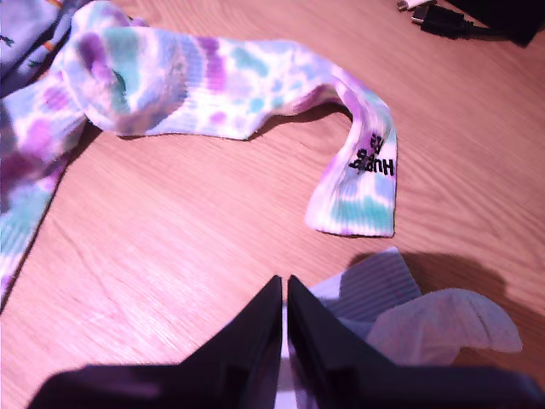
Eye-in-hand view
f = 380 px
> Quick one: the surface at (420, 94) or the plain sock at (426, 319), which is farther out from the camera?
the surface at (420, 94)
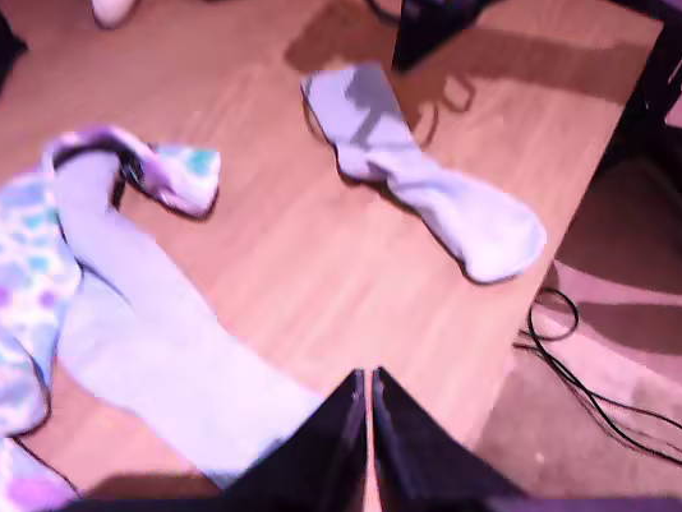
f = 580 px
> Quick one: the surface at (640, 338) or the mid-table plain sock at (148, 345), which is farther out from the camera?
the surface at (640, 338)
